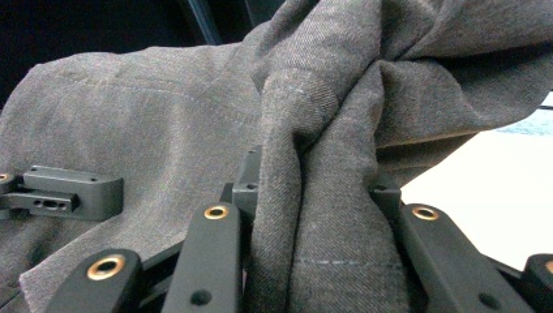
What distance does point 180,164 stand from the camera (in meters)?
0.140

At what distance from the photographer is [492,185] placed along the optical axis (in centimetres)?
35.3

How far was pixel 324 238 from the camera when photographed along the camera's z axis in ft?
0.204

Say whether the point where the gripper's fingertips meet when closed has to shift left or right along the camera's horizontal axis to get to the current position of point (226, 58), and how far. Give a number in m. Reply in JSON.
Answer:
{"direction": "left", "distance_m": 0.031}

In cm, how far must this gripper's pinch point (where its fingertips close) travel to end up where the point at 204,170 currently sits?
4.6

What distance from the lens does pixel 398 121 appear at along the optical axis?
0.317 feet

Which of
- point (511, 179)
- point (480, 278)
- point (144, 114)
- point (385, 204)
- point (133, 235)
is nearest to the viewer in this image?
point (480, 278)

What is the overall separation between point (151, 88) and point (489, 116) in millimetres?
149

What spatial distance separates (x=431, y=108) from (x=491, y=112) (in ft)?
0.083

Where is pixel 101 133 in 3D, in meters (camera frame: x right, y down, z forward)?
(-0.090, -0.012, 0.145)

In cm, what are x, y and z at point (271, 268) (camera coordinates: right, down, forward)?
(-0.1, 2.4, 6.2)

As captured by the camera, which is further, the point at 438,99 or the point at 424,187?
the point at 424,187

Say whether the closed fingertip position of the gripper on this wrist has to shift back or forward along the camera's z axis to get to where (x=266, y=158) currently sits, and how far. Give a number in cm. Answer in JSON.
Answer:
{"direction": "back", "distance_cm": 4.1}

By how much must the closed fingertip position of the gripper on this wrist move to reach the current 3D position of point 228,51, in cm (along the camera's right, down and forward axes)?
(-3.0, -5.6, 1.5)

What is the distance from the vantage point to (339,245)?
2.40 inches

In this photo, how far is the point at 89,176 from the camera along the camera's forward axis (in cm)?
14.0

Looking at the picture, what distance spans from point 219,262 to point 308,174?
31mm

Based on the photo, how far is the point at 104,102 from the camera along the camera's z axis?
14.7cm

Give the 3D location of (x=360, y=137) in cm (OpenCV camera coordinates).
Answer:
(2.2, -0.5, 7.4)

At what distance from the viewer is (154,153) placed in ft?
0.476

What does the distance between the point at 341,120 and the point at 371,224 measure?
0.028 meters

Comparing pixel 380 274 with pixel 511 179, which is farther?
pixel 511 179

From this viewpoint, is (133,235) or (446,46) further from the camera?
(133,235)

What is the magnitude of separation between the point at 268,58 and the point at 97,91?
0.104 meters

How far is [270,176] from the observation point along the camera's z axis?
0.225 ft

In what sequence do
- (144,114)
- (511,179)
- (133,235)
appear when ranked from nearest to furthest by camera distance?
(133,235) < (144,114) < (511,179)
